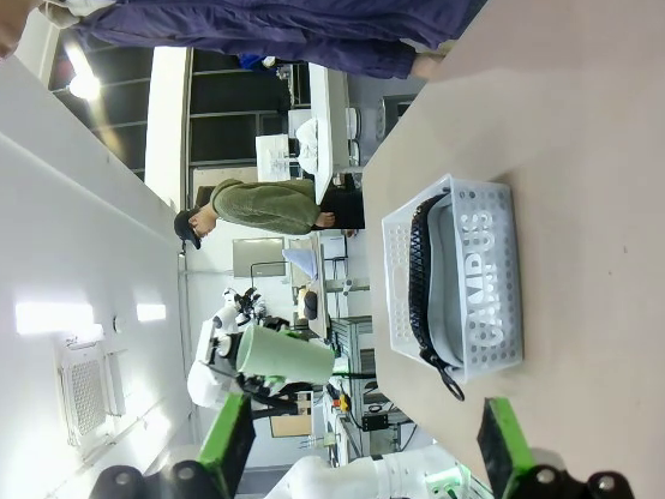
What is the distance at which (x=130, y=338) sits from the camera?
146.60 inches

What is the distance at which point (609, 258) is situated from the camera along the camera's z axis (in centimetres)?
28.9

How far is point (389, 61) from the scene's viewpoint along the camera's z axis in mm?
640

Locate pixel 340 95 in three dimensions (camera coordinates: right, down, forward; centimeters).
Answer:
(3.1, -65.9, 177.4)

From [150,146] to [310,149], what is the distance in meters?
3.905

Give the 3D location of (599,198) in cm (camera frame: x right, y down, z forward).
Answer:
(21.1, -4.3, 29.7)

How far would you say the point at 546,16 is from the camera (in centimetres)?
32.8

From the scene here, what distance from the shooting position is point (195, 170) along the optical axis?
5.684 m

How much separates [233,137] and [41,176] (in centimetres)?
360.1

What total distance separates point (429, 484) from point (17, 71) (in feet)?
9.198

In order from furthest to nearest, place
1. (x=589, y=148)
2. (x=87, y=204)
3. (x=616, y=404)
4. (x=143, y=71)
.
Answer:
(x=143, y=71)
(x=87, y=204)
(x=589, y=148)
(x=616, y=404)

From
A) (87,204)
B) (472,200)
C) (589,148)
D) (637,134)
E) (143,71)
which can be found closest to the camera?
(637,134)

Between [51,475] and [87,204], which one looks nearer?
[51,475]

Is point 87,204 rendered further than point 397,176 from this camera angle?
Yes

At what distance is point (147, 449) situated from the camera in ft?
11.990

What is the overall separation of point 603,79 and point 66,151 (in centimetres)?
322.8

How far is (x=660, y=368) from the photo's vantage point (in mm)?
230

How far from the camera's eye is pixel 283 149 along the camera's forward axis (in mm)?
4186

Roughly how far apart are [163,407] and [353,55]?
4.632 meters

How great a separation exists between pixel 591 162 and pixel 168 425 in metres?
4.991

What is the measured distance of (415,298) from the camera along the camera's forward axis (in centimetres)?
45.8

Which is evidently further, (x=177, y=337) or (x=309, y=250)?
(x=177, y=337)

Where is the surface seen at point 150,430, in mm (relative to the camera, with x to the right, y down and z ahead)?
(-1846, 1798, 3844)
